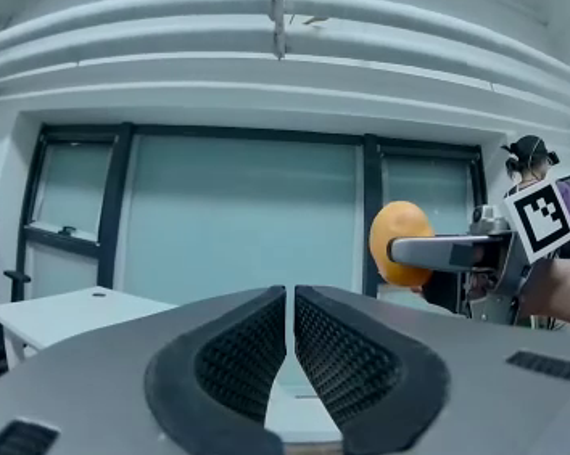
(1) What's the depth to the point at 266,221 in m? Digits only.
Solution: 1.55
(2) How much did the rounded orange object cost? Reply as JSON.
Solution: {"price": null, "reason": "The photo can't show what it cost."}
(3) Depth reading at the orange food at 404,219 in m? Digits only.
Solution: 0.23
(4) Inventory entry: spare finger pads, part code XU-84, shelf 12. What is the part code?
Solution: XU-84
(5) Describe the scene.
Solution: A dark two-fingered gripper points into a white room with pipes along the top and a large pale, dark-framed window. On the right, a person partly in view is by another gripping device that holds a rounded orange object. A white table stands on the left.
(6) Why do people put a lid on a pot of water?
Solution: A lid traps heat, so the water boils faster.
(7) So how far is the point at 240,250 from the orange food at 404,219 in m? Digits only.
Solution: 1.39
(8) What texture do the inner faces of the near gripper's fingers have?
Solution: A fine grid of small bumps
